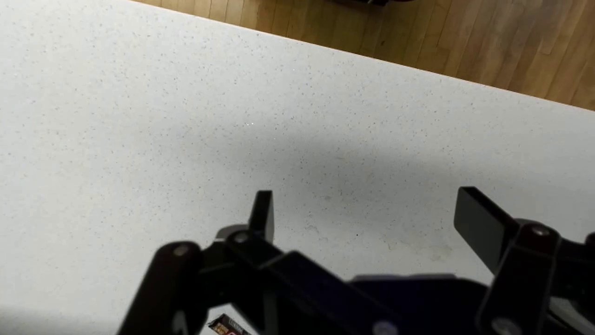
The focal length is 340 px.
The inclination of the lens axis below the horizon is 70 degrees.
